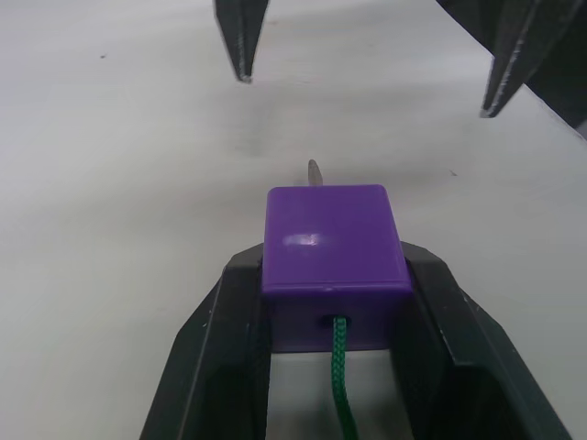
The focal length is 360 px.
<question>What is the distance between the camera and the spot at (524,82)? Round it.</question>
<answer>~10 cm</answer>
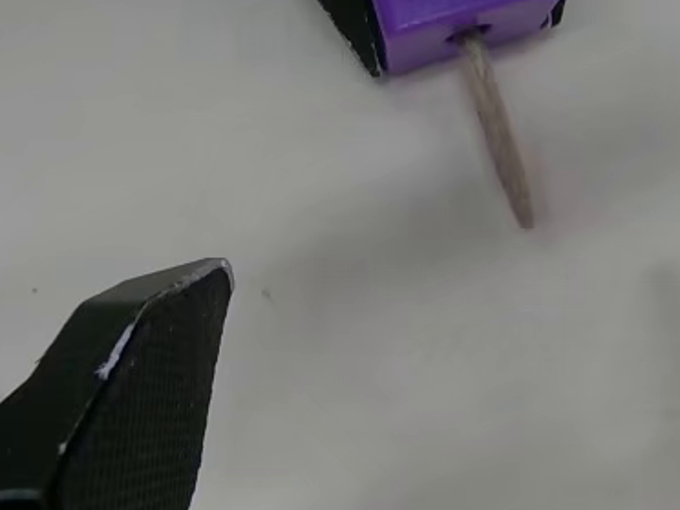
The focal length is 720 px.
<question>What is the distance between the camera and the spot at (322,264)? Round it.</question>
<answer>~12 cm</answer>
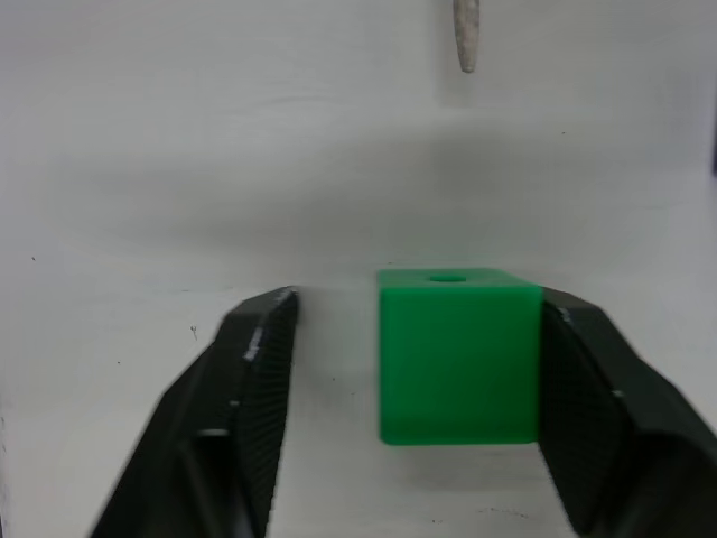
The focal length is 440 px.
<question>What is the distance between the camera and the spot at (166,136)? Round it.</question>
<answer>~9 cm</answer>
